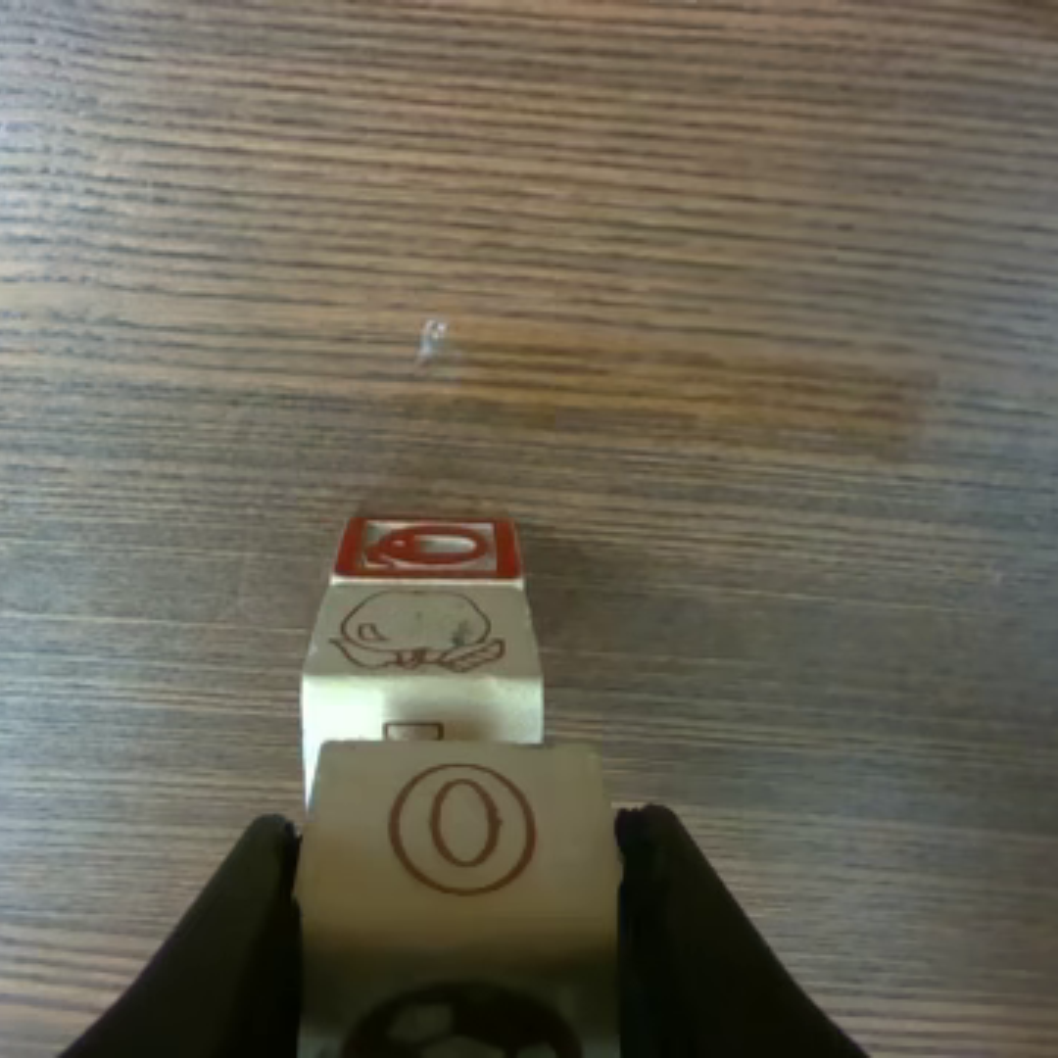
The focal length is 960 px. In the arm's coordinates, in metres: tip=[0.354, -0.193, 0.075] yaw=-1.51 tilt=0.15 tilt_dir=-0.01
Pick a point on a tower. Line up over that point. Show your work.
Tower: pixel (427, 630)
Where the gripper would land: (457, 868)
Gap right in the image ≈ -0.003 m
Gap up in the image ≈ 0.009 m
Image right, in the arm's axes = (cos(yaw), sin(yaw)) = (cos(-1.51), sin(-1.51)) = (0.061, -0.998)
Image up, in the arm's axes = (-sin(yaw), cos(yaw)) = (0.998, 0.061)
Move = gap right * image right + gap up * image up = -0.003 * (0.061, -0.998) + 0.009 * (0.998, 0.061) = (0.009, 0.004) m
New position = tip + move = (0.354, -0.193) + (0.009, 0.004) = (0.363, -0.189) m
Distance to move = sqrt(0.009^2 + 0.004^2) = 0.010 m
Lined up before the move (within 0.02 m)? 0.010 < 0.02, so yes
